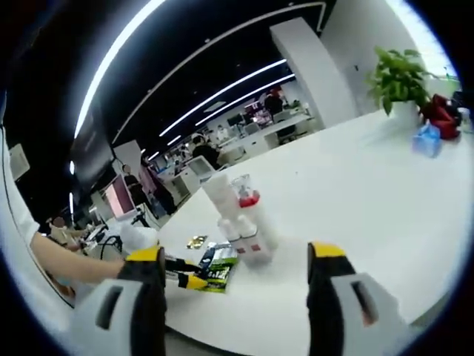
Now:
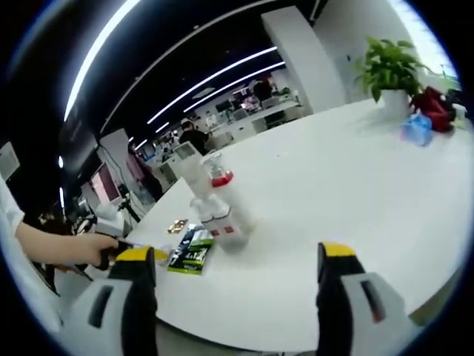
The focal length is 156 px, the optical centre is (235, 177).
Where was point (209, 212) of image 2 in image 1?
[237, 232]
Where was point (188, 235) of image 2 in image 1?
[208, 253]
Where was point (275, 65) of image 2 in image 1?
[285, 78]
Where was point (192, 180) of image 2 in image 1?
[218, 200]
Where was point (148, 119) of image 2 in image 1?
[160, 131]
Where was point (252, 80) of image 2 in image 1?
[262, 93]
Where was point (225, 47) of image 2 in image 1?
[235, 61]
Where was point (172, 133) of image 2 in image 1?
[184, 146]
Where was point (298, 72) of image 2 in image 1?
[308, 84]
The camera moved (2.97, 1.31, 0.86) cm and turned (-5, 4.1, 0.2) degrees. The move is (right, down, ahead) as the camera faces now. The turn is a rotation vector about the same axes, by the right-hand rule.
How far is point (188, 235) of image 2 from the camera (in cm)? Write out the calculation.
Same point in image 1: (208, 253)
Lens distortion: too large to triangulate
Depth by eye ~ 38.4 cm
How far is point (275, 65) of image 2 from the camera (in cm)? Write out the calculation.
Same point in image 1: (285, 78)
Lens distortion: too large to triangulate
Depth by eye ~ 418.4 cm
